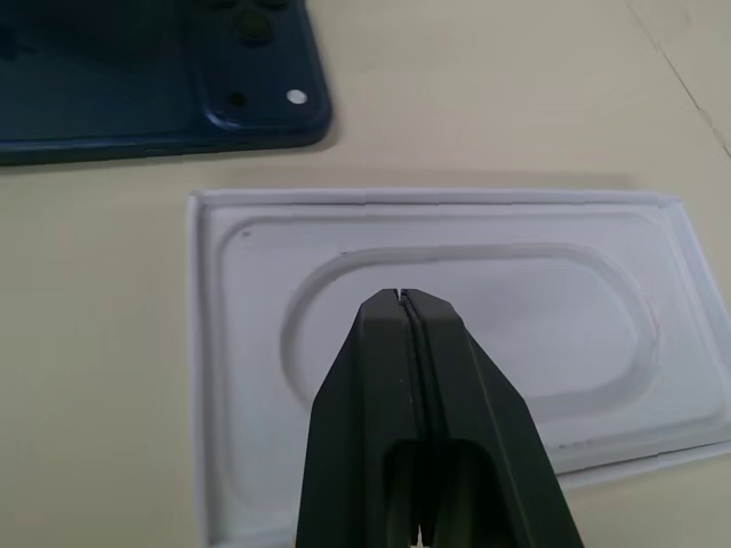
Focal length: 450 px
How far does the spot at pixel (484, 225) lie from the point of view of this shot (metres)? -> 0.151 m
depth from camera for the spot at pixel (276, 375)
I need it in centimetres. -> 11.2 cm
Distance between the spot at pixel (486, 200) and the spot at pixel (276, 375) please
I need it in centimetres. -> 9.5 cm
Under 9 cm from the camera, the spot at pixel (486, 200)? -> No
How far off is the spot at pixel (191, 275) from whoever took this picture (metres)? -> 0.123 m
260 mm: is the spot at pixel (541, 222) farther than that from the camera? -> No
